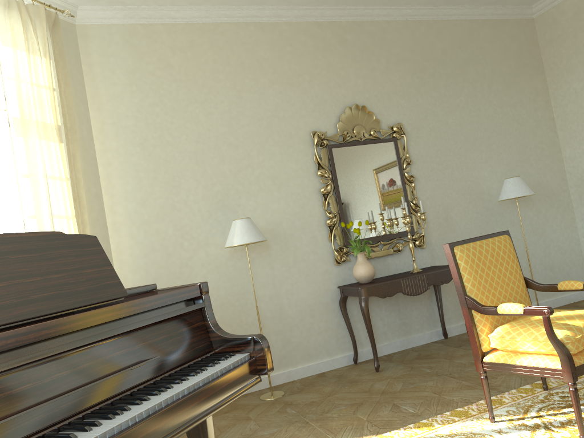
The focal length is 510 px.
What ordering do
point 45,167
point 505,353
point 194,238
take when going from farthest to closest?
point 194,238, point 45,167, point 505,353

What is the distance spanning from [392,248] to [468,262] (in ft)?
7.13

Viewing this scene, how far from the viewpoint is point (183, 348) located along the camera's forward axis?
6.43ft

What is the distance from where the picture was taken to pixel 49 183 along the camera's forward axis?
3.69m

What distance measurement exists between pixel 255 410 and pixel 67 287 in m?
2.76

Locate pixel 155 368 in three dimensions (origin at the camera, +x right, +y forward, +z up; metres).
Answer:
(-0.48, 1.80, -0.53)

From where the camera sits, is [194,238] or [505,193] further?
[505,193]

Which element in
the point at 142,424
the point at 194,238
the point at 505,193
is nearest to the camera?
the point at 142,424

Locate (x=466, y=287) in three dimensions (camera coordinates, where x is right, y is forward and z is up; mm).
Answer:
(1050, 3039, -413)

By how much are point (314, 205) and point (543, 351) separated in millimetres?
2714

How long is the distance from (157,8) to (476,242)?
3460 millimetres

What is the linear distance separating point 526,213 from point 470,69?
180 centimetres

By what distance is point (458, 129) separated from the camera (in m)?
5.71

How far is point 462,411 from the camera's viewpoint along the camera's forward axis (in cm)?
324

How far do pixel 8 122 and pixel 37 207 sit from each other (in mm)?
915

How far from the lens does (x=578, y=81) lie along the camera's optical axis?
5854 millimetres

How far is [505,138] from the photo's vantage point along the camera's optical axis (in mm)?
5923

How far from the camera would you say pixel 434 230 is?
545 cm

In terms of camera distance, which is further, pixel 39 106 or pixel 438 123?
pixel 438 123

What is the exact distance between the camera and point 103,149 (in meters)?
4.41

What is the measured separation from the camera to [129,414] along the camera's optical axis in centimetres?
145

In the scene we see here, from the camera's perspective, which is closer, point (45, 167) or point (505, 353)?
point (505, 353)

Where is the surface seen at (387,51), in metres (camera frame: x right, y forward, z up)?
(1.04, 5.51, 1.83)
